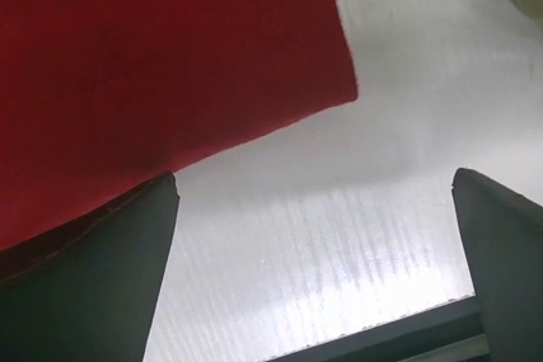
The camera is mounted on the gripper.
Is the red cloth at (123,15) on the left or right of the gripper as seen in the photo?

Left

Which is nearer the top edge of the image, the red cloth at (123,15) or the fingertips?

The red cloth at (123,15)

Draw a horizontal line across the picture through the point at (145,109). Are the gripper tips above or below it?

Below

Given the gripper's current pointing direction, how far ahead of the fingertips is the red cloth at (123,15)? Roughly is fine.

5 centimeters

